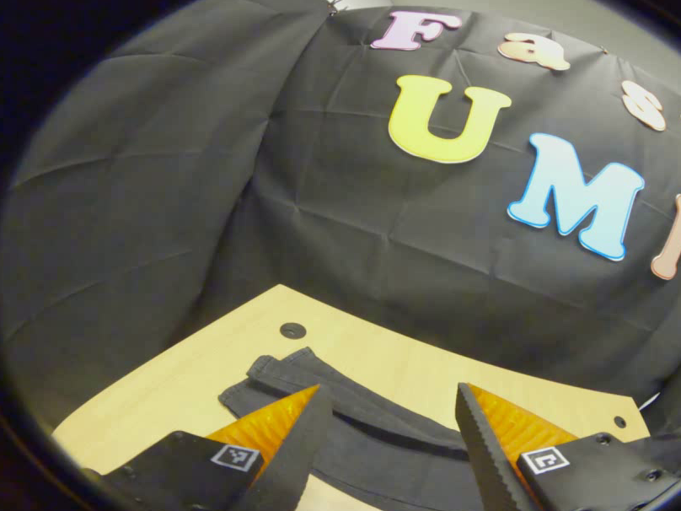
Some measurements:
1. I'd like the distance from the camera to the light wooden desk seen at (192, 374).
(1) 4 inches
(2) 7 inches
(3) 17 inches
(4) 11 inches
(3) 17 inches
2. I'd like the distance from the camera to point (463, 153).
(1) 26 inches
(2) 13 inches
(1) 26 inches
3. Which one is closer up, point (376, 345) or point (372, 242)?
(1) point (376, 345)
(2) point (372, 242)
(1) point (376, 345)
4. What's nearer the camera in this picture, point (417, 190) or point (481, 164)?
(1) point (417, 190)
(2) point (481, 164)
(2) point (481, 164)
5. Please determine how far apart point (372, 242) and the light wooden desk seen at (192, 374) are.
(1) 53 inches
(2) 105 inches
(3) 27 inches
(4) 207 inches
(3) 27 inches
6. Let me know the depth of point (466, 249).
(1) 14 inches
(2) 29 inches
(2) 29 inches
7. Can you measure point (417, 190) to point (622, 299)?
(1) 32 inches
(2) 68 inches
(3) 15 inches
(1) 32 inches
